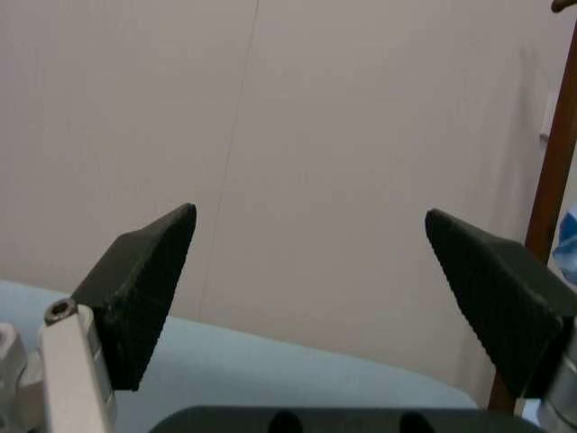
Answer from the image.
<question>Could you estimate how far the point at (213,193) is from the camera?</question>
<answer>25.0 inches</answer>
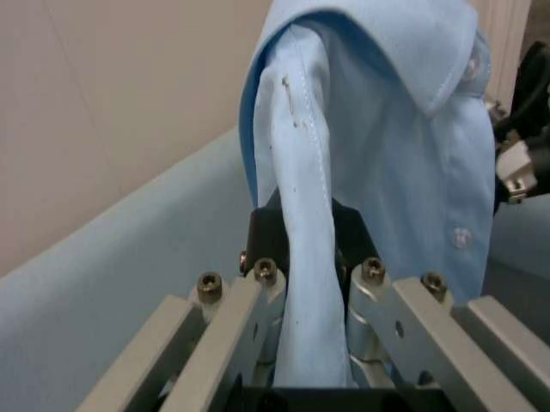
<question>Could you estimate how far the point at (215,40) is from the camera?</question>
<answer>27.5 inches</answer>
